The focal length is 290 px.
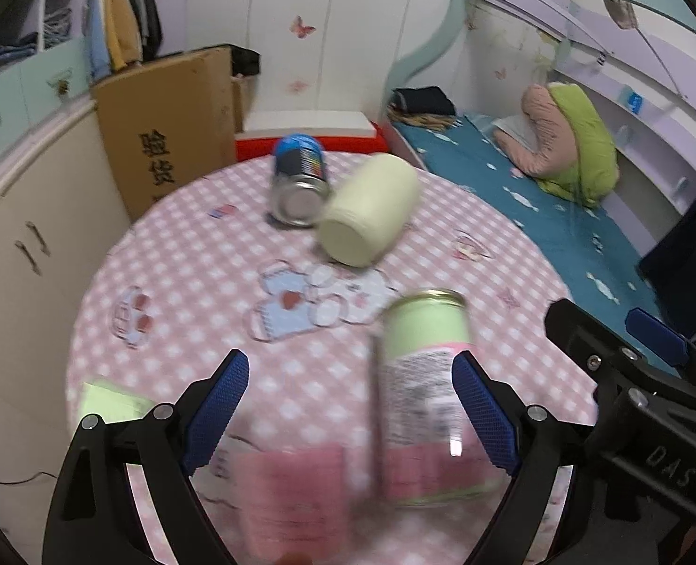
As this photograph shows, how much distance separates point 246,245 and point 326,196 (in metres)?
0.095

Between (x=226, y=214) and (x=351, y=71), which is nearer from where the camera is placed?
(x=226, y=214)

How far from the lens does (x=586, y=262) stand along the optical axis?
0.788 meters

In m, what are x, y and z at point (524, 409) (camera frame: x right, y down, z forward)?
(0.055, 0.041, 0.072)

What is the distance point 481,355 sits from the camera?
22.7 cm

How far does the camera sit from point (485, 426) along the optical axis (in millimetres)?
80

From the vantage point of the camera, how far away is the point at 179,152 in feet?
2.535

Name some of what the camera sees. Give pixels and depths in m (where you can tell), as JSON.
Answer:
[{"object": "pink checked table", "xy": [200, 264], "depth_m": 0.257}, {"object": "green paper roll", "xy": [106, 403]}]

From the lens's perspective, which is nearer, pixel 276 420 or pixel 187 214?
pixel 276 420

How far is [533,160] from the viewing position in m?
1.072

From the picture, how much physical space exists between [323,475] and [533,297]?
11.11 inches

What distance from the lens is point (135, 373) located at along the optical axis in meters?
0.179

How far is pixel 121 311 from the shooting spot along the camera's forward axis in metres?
0.210

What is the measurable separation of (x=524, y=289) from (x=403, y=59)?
4.924 ft

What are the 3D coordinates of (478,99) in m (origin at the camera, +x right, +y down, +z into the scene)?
(0.812, -1.138, 1.395)

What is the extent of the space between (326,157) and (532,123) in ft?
4.379

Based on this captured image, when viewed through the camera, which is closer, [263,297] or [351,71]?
[263,297]

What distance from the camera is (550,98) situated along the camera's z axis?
3.083 feet
